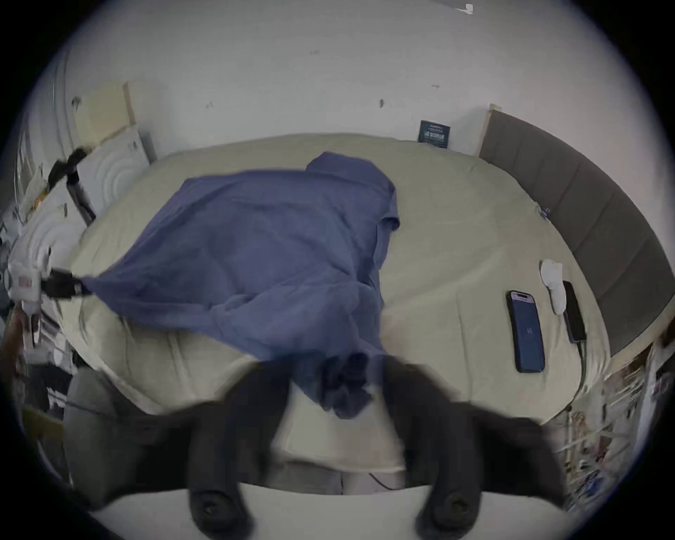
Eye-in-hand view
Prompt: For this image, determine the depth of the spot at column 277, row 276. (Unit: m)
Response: 0.261

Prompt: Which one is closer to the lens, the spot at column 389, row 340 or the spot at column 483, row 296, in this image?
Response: spot at column 389, row 340

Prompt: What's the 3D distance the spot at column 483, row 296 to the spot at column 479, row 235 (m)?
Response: 0.161

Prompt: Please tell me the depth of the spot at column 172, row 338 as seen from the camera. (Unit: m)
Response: 0.215

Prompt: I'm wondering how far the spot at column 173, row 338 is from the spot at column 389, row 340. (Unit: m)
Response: 0.304

